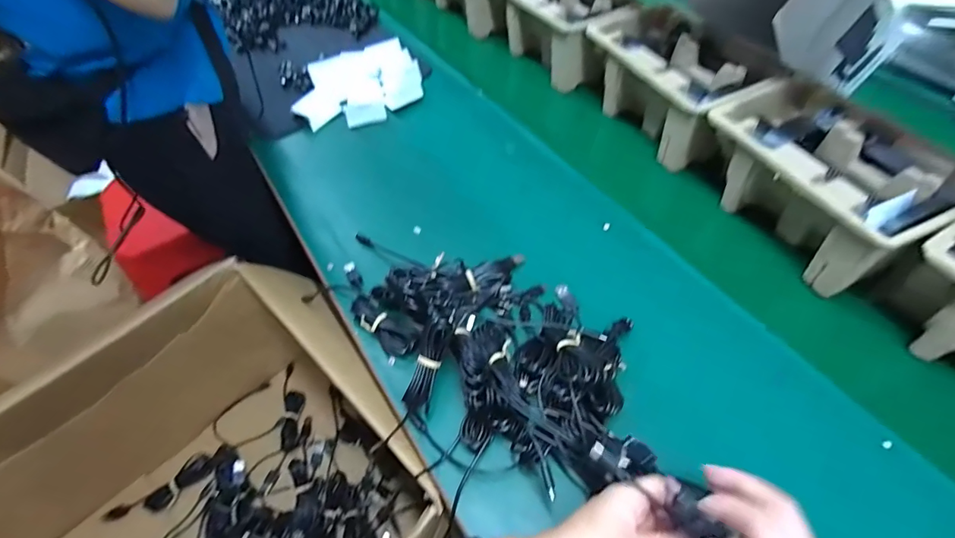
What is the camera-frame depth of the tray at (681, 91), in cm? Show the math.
Opposite edges: (587, 32), (717, 140)
Physical span across the line of sight ≈ 23.2 cm
Span in pixels = √((717 − 587)² + (140 − 32)²) = 169 px
Focal length ≈ 450 px
Depth = focal length × physical span / span in pixels = 450 × 23.2 / 169 = 61.8 cm
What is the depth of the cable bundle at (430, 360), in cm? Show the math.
Opposite edges: (444, 317), (407, 416)
Physical span across the line of sight ≈ 9.6 cm
Span in pixels = √((444 − 407)² + (416 − 317)²) = 106 px
Depth = focal length × physical span / span in pixels = 450 × 9.6 / 106 = 40.8 cm
